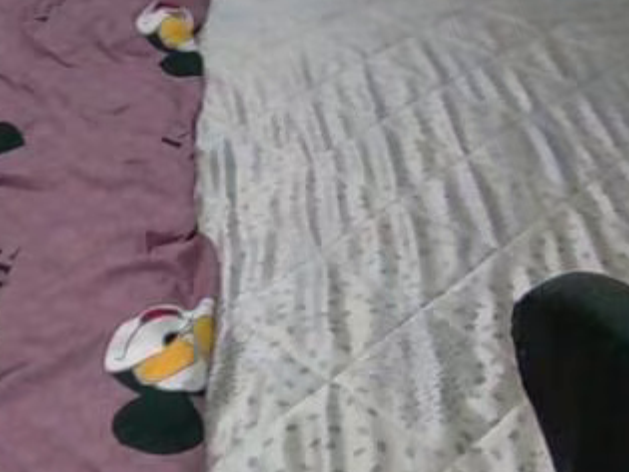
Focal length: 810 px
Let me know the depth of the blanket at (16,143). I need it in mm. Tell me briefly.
It's 718 millimeters away.
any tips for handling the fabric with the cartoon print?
Pinch it gently at the edge and lift slowly so it doesn't bunch up or drag the pale fabric along.
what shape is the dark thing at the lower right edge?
Rounded at the top, like a fingertip
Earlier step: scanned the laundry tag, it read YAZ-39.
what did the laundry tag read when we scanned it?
YAZ-39
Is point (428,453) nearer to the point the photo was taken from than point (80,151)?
yes
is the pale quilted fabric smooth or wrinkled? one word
Wrinkled
